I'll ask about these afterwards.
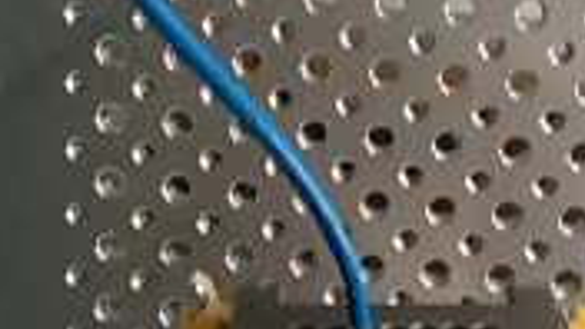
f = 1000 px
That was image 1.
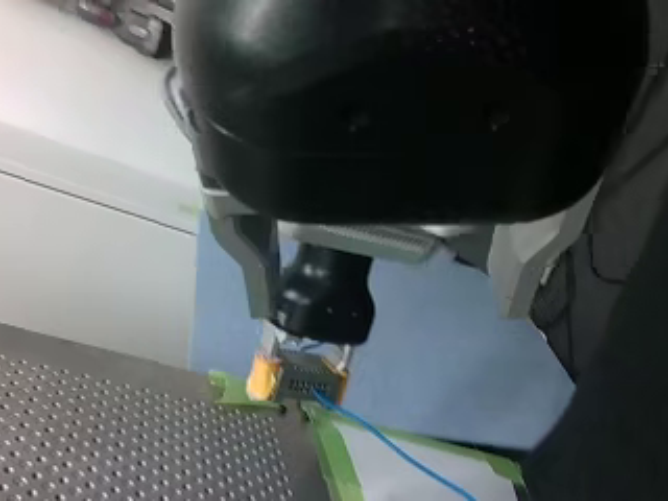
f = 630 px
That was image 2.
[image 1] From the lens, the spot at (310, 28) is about 29cm away.
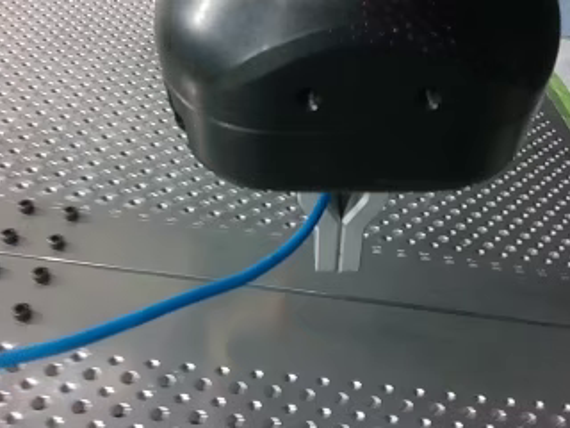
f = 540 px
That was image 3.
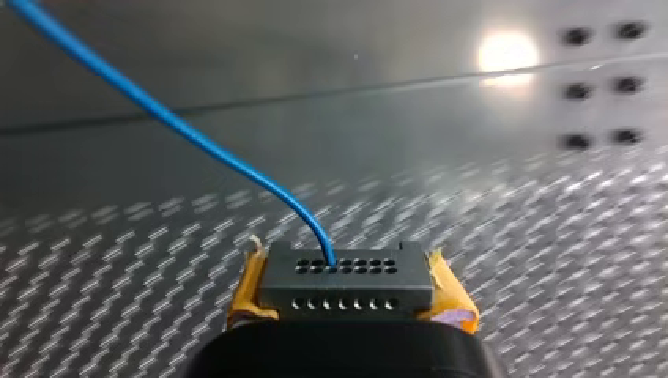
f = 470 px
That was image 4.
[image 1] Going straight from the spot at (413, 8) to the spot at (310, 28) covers 3cm.
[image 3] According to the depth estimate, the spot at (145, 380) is 30cm from the camera.
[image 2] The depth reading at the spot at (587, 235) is 117cm.
